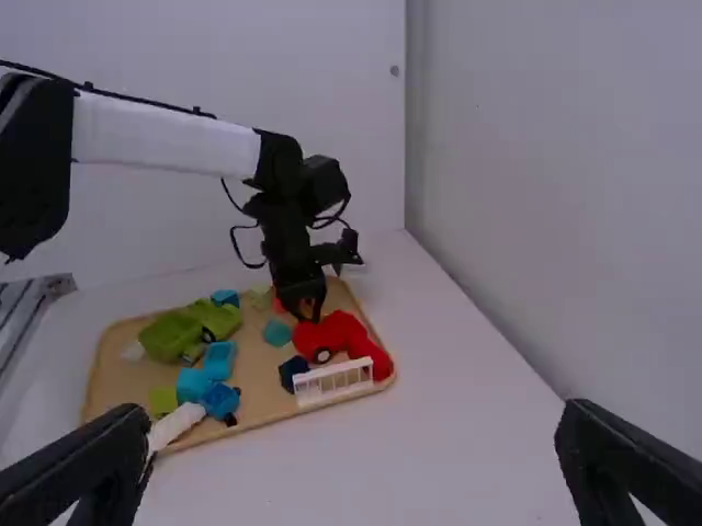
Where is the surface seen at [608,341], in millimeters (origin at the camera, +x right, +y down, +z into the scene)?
(269, 77, 450)

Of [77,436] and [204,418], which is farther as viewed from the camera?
[204,418]

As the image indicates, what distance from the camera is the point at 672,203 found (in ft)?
1.164

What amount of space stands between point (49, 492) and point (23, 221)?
322 millimetres

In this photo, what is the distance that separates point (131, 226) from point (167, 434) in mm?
408

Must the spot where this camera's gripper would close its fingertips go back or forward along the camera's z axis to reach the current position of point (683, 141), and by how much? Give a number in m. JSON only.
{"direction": "forward", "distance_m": 0.243}

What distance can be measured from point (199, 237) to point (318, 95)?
327mm

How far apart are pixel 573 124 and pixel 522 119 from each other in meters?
0.083

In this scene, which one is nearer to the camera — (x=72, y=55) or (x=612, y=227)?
(x=612, y=227)

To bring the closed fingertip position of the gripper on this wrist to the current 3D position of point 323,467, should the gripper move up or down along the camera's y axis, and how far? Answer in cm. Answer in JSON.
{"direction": "down", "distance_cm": 17.4}

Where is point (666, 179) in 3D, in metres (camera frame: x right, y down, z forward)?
(0.263, -0.075, 0.357)

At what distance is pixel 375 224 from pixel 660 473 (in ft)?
2.682

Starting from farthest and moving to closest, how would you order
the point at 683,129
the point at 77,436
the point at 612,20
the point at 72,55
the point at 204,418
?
the point at 72,55 > the point at 204,418 > the point at 612,20 > the point at 683,129 > the point at 77,436

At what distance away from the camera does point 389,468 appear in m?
0.443

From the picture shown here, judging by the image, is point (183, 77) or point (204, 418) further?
point (183, 77)

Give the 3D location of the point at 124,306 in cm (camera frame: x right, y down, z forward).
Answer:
(-37.8, 6.3, 70.9)

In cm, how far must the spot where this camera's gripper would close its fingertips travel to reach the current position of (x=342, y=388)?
44.4

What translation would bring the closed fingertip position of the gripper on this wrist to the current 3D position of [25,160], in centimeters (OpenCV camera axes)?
(-23.2, -11.1, 20.6)

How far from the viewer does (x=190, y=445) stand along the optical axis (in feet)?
1.543

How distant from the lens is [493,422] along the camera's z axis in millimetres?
485

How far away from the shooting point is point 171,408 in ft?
1.637

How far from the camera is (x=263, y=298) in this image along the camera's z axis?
67.2 cm

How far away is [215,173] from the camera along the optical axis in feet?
1.438

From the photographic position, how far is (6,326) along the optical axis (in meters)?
0.621

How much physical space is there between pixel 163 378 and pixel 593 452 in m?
0.570

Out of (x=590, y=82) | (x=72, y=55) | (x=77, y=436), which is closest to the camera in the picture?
(x=77, y=436)

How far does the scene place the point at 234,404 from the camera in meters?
0.502
